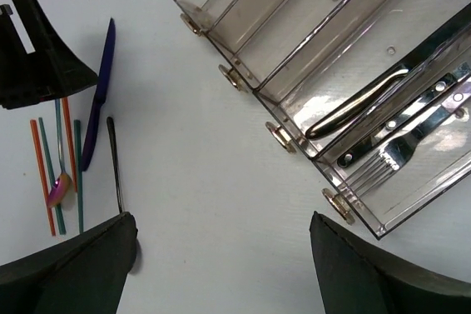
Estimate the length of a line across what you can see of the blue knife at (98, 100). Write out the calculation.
True span ≈ 20.3 cm
Endpoints: (84, 171), (114, 27)
Span in pixels = √((114 - 84)² + (171 - 27)²) = 147 px
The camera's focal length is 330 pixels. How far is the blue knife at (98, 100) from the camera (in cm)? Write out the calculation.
Depth = focal length × true span / span in pixels = 330 × 20.3 / 147 = 45.6 cm
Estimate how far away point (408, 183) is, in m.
0.287
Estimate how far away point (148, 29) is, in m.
0.416
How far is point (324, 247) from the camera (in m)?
0.127
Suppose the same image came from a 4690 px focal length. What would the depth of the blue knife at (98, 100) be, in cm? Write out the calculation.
Depth = focal length × true span / span in pixels = 4690 × 20.3 / 147 = 647.7 cm
